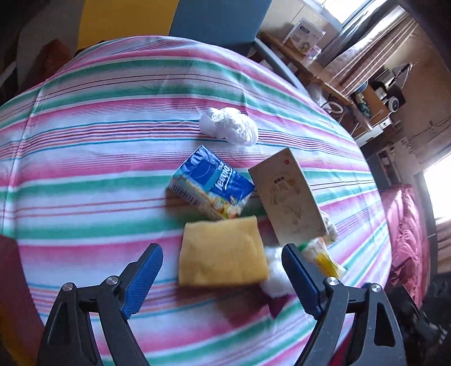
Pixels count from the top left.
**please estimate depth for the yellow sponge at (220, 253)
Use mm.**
136 mm

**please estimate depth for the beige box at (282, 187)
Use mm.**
167 mm

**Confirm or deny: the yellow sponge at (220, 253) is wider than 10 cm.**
no

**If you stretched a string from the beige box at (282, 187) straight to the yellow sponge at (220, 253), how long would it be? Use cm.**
8.9 cm

